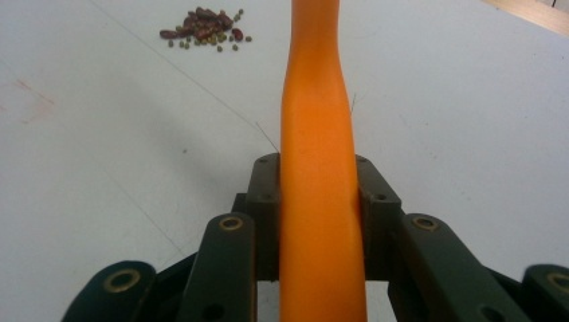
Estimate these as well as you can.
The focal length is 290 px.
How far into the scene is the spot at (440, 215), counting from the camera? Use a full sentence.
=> In this image, the depth of the spot at (440, 215) is roughly 18.7 centimetres.
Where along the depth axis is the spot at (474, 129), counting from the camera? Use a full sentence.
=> The camera is separated from the spot at (474, 129) by 22.5 centimetres.
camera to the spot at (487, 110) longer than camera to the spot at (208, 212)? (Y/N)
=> Y.
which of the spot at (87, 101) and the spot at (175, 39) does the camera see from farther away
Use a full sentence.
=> Between the spot at (87, 101) and the spot at (175, 39), the object deeper in the scene is the spot at (175, 39).
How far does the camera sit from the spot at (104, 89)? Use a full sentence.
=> Seen from the camera, the spot at (104, 89) lies at a depth of 22.2 centimetres.
